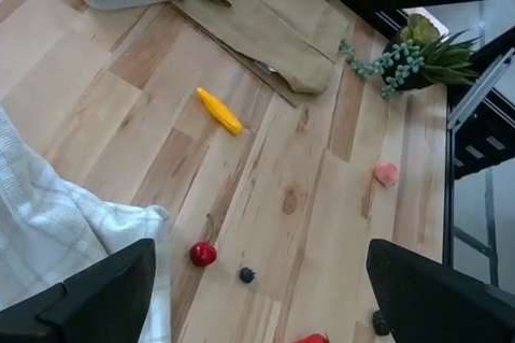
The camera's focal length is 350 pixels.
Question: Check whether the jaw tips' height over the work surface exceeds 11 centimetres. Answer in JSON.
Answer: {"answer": true}

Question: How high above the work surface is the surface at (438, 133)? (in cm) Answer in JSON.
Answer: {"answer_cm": 0.0}

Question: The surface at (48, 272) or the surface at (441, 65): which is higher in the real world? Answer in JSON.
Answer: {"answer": "surface at (441, 65)"}

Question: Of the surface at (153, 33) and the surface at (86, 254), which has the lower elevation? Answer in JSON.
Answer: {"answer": "surface at (153, 33)"}

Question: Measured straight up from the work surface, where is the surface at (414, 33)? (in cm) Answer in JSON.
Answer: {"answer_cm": 7.0}

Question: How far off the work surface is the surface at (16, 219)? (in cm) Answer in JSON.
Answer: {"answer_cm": 5.2}

